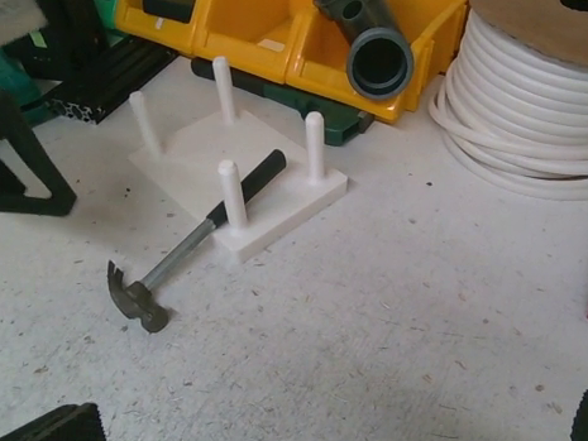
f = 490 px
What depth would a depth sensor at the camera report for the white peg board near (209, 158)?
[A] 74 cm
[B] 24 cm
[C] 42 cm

[C]

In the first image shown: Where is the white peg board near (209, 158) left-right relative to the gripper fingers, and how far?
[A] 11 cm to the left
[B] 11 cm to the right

[A]

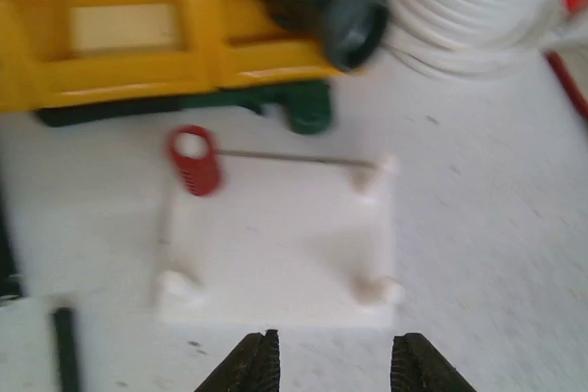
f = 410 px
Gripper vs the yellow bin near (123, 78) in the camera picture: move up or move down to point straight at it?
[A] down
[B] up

[B]

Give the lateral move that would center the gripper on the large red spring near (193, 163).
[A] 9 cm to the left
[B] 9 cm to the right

[A]

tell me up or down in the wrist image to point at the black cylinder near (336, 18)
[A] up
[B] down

[A]

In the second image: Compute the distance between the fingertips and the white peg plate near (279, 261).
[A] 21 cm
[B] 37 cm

[A]

